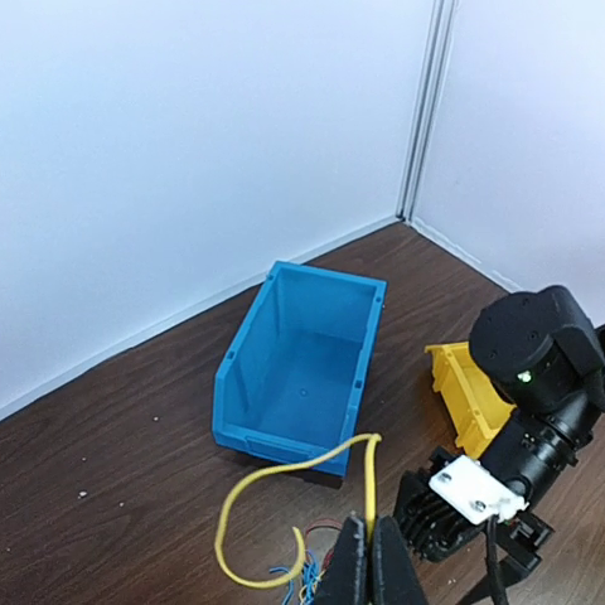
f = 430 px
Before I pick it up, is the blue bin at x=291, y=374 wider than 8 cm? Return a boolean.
true

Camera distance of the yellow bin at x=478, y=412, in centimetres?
I'd estimate 46.5 cm.

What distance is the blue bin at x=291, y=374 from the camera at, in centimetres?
Depth: 56.6 cm.

